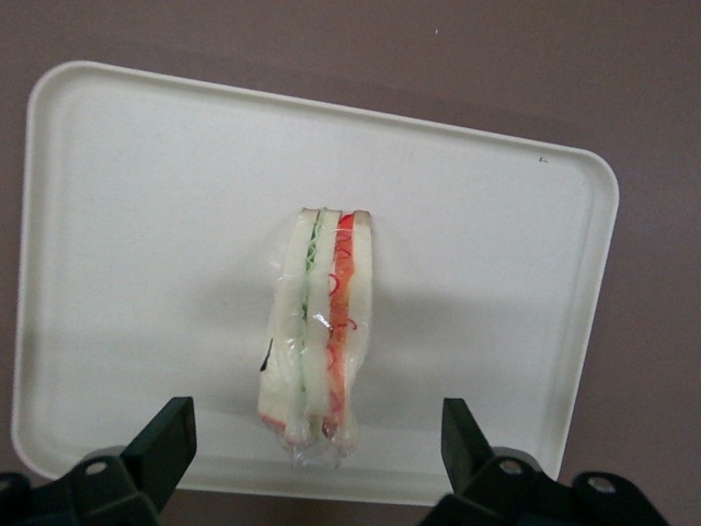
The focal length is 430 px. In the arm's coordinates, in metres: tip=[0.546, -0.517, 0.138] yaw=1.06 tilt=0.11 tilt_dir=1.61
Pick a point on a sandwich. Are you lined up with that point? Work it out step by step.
Sandwich: pixel (320, 329)
Where the gripper would land: (319, 365)
Offset right in the image ≈ 0.001 m
Offset up in the image ≈ 0.016 m
Image right, in the arm's axes = (cos(yaw), sin(yaw)) = (cos(1.06), sin(1.06)) = (0.489, 0.872)
Image up, in the arm's axes = (-sin(yaw), cos(yaw)) = (-0.872, 0.489)
Move = offset right × image right + offset up × image up = 0.001 × (0.489, 0.872) + 0.016 × (-0.872, 0.489) = (-0.013, 0.009) m
Goal = tip + move = (0.546, -0.517) + (-0.013, 0.009) = (0.533, -0.508) m
Distance to move = √((-0.013)² + 0.009²) = 0.016 m
Lined up (within 0.02 m)? 0.016 < 0.02, so yes
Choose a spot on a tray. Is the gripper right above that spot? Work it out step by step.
Tray: pixel (131, 219)
Where the gripper would land: (319, 365)
Offset right in the image ≈ -0.116 m
Offset up in the image ≈ 0.074 m
Image right, in the arm's axes = (cos(yaw), sin(yaw)) = (cos(1.06), sin(1.06)) = (0.489, 0.872)
Image up, in the arm's axes = (-sin(yaw), cos(yaw)) = (-0.872, 0.489)
Move = offset right × image right + offset up × image up = -0.116 × (0.489, 0.872) + 0.074 × (-0.872, 0.489) = (-0.121, -0.065) m
Goal = tip + move = (0.546, -0.517) + (-0.121, -0.065) = (0.425, -0.582) m
Distance to move = √((-0.121)² + (-0.065)²) = 0.137 m
Lined up (within 0.02 m)? 0.137 ≥ 0.02, so no
